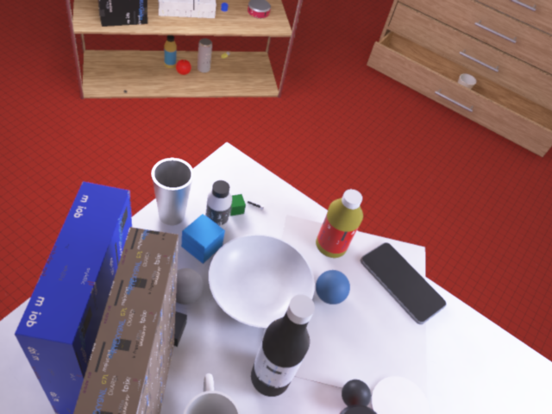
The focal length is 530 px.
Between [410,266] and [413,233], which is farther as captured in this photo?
[413,233]

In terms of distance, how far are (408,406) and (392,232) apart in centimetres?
107.5

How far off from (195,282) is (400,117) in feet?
5.29

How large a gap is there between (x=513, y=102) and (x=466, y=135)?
0.30 meters

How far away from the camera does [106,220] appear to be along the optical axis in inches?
24.23

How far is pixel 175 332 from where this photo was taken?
2.589ft

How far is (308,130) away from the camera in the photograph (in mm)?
2082

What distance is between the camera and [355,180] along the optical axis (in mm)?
1961

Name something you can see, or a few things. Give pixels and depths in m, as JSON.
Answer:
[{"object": "ball", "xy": [188, 286], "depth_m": 0.813}, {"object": "block", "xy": [237, 205], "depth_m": 0.957}, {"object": "phone", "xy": [404, 283], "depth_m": 0.937}, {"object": "bottle", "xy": [340, 225], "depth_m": 0.880}]

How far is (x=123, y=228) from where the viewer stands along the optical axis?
25.82 inches

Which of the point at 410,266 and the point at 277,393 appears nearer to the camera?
the point at 277,393

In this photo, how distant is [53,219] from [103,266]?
117.3cm

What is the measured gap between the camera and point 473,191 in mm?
2028

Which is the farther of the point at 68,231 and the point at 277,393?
the point at 277,393

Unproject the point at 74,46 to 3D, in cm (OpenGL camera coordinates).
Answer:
(-69.0, 55.2, -179.8)

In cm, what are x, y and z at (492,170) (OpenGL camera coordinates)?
(83.8, 14.2, -211.5)

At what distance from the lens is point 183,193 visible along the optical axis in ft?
2.84

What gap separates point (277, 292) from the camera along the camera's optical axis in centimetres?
88.7
